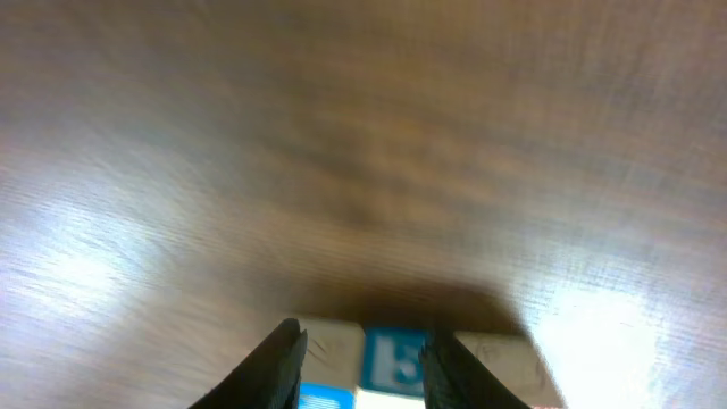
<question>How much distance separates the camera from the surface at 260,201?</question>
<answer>12.2cm.</answer>
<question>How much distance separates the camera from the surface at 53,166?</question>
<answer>12.8cm.</answer>
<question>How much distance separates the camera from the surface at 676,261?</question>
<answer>11.2cm.</answer>
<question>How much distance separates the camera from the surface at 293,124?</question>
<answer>11.4cm.</answer>
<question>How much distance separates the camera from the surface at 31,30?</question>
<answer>11.4cm.</answer>
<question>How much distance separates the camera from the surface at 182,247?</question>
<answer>13.1cm.</answer>
